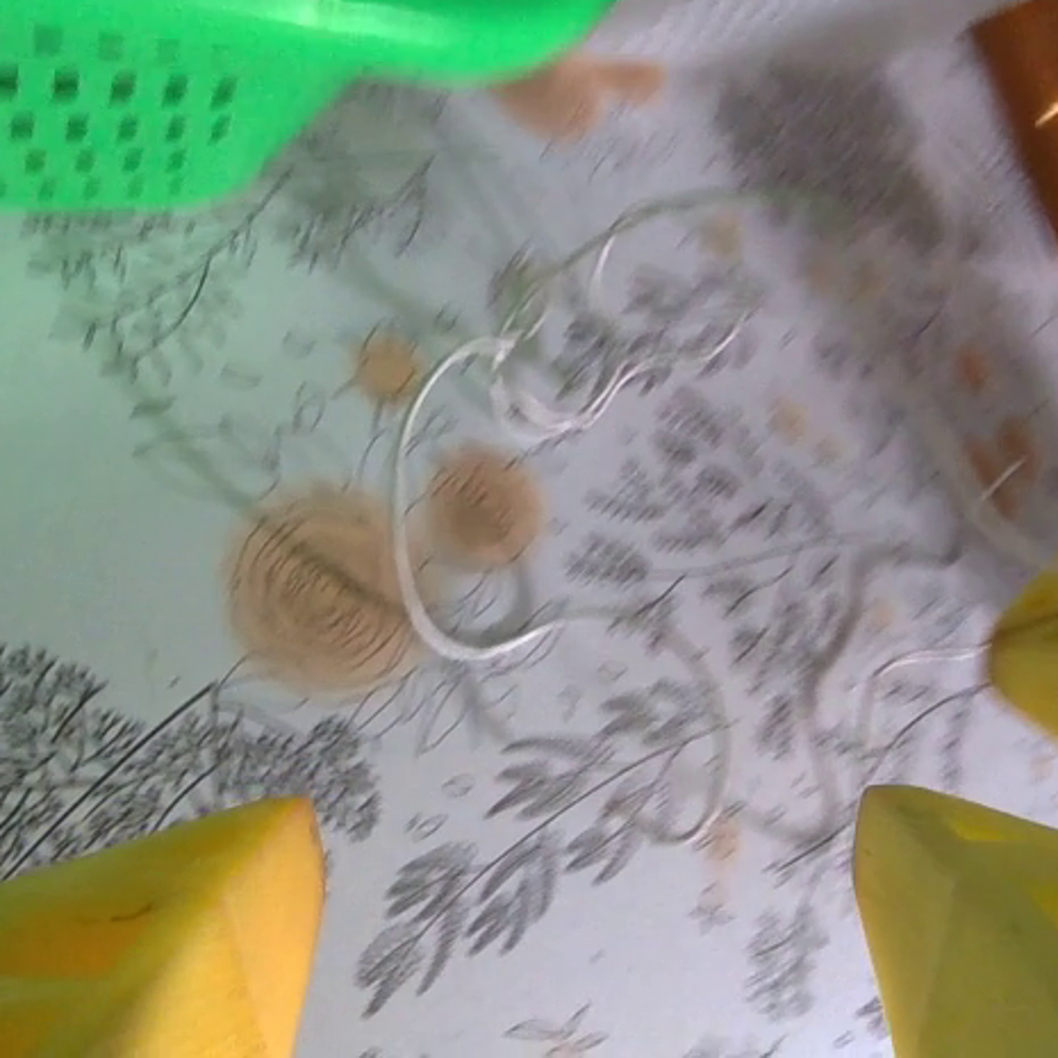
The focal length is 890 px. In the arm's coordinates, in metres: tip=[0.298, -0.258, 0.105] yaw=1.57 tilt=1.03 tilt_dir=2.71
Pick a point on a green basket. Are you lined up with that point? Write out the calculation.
Green basket: pixel (51, 89)
Going straight down, the gripper lands at: (311, 878)
Error right in the image ~ -0.068 m
Error up in the image ~ 0.093 m
Image right, in the arm's axes = (cos(yaw), sin(yaw)) = (cos(1.57), sin(1.57)) = (0.001, 1.000)
Image up, in the arm's axes = (-sin(yaw), cos(yaw)) = (-1.000, 0.001)
Move = error right * image right + error up * image up = -0.068 * (0.001, 1.000) + 0.093 * (-1.000, 0.001) = (-0.093, -0.068) m
Target = tip + move = (0.298, -0.258) + (-0.093, -0.068) = (0.205, -0.326) m
Length of the move = sqrt((-0.093)**2 + (-0.068)**2) = 0.115 m
Lined up (within 0.02 m)? 0.115 >= 0.02, so no
